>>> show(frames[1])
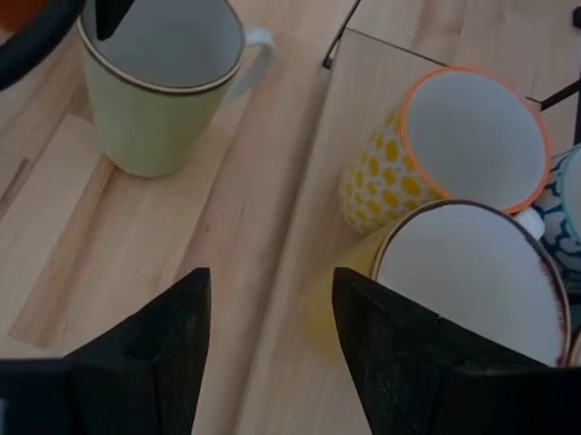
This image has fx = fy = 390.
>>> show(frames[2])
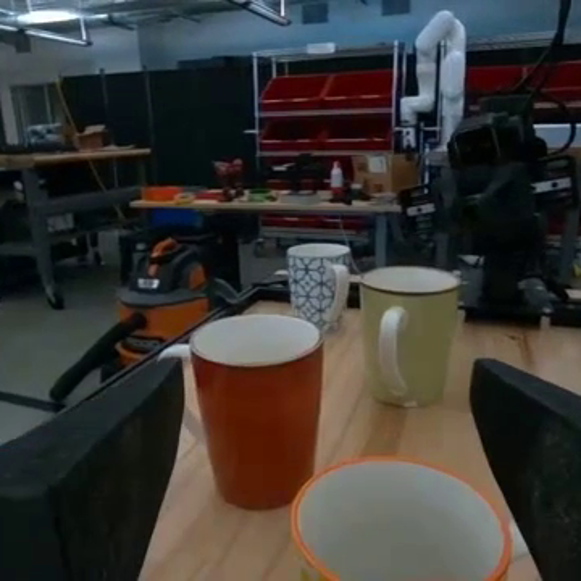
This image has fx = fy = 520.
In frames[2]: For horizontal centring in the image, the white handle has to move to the left.
